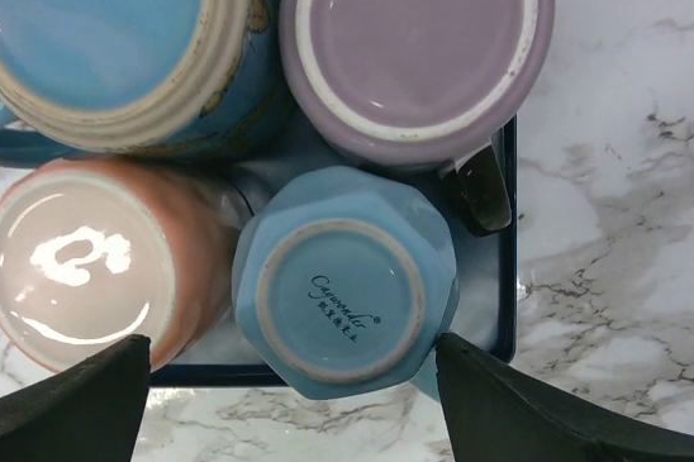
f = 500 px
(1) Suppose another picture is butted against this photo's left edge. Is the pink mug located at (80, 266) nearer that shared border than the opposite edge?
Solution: yes
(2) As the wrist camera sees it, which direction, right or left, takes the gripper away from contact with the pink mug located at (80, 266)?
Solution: right
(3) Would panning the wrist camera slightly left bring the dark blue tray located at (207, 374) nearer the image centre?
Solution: yes
